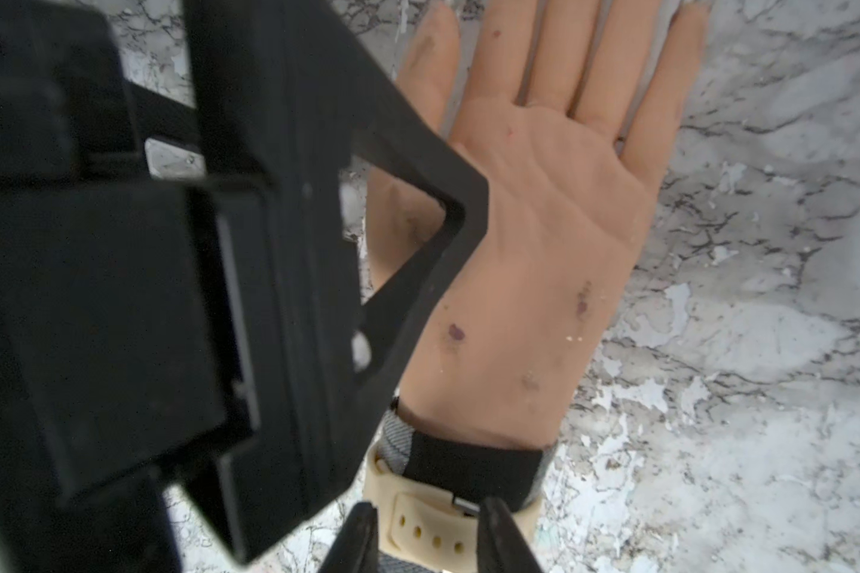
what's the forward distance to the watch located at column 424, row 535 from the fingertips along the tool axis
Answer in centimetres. roughly 0.6 cm
